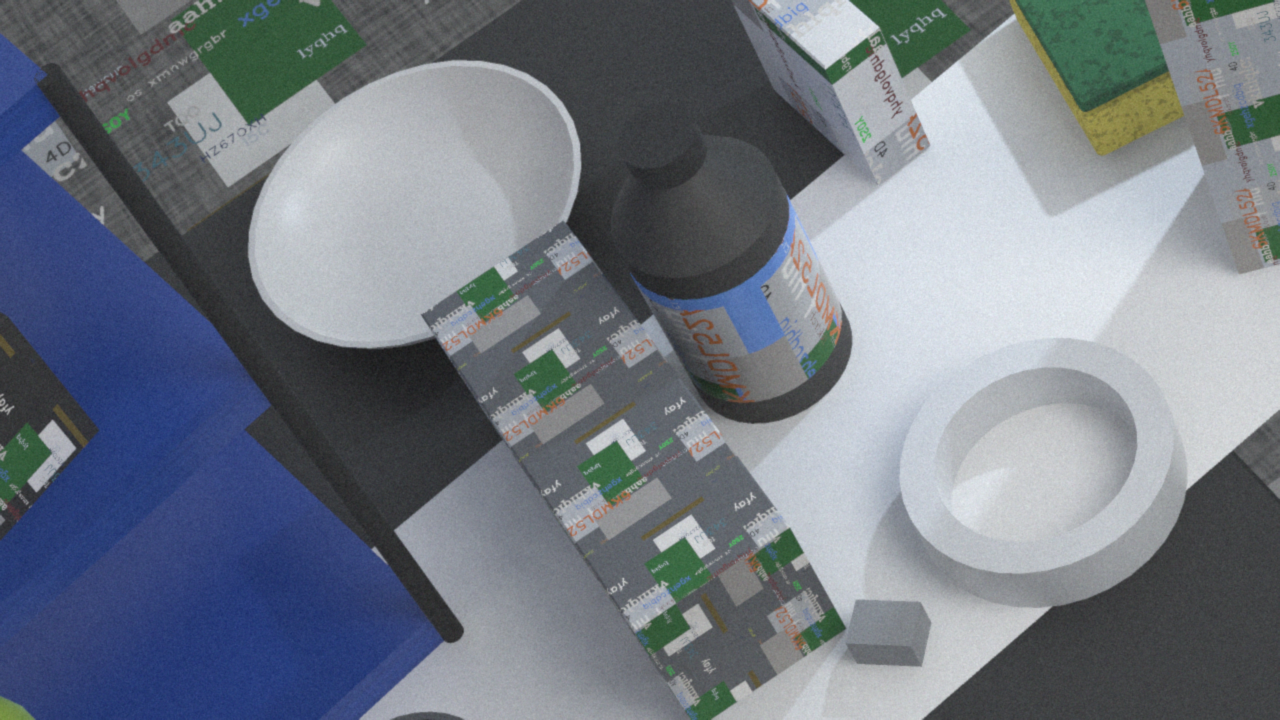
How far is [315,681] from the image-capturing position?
1.353 m

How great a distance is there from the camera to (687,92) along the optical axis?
1488mm

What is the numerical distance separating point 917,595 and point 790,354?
108mm

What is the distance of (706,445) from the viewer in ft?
4.210

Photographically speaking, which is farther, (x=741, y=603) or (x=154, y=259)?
(x=154, y=259)

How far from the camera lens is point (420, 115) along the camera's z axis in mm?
1511

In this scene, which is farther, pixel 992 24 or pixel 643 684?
pixel 992 24

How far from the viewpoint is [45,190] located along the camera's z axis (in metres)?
1.317

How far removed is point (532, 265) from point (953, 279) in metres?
0.165

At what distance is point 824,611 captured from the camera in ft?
4.237

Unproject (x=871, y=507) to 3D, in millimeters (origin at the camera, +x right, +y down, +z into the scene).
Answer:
(87, 56, 1333)

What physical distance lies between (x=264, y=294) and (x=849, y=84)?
0.863 ft

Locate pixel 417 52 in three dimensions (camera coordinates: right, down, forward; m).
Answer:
(-0.168, -0.233, 2.679)

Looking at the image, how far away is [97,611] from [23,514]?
0.190 meters

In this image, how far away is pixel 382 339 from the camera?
1442 mm

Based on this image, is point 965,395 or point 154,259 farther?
point 154,259

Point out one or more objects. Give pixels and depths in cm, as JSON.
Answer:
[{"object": "block", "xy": [888, 632], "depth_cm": 128.0}]

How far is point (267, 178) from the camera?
1.499 meters
